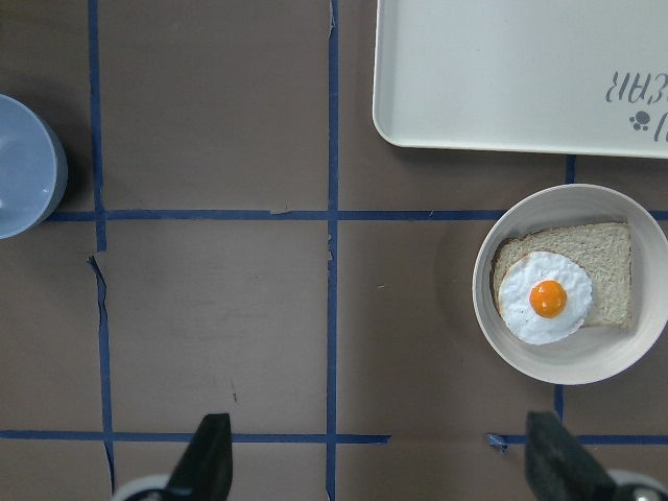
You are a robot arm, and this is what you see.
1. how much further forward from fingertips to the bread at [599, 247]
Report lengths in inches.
12.6 in
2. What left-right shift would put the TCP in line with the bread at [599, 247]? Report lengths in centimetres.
right: 24.7 cm
